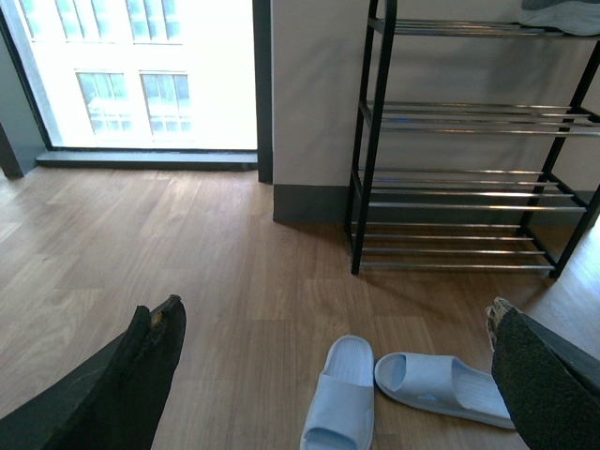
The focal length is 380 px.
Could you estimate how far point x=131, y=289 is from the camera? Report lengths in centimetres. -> From the lens, point x=131, y=289 is about 83.4 cm away.
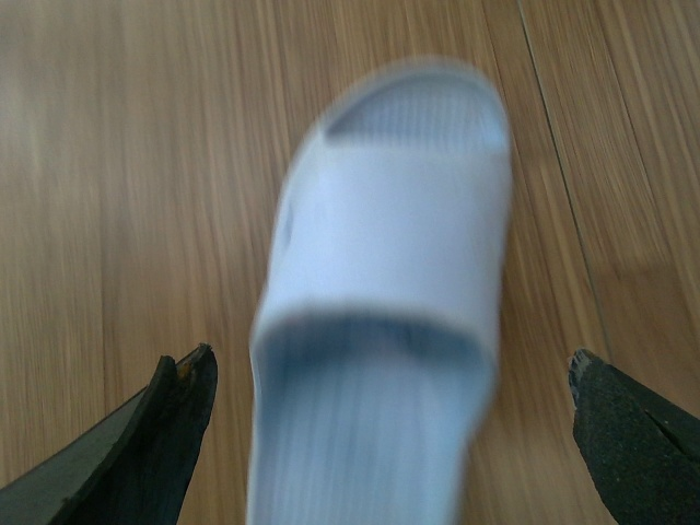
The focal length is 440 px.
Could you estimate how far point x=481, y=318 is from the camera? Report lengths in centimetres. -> From the lens, point x=481, y=318 is about 15.0 cm away.
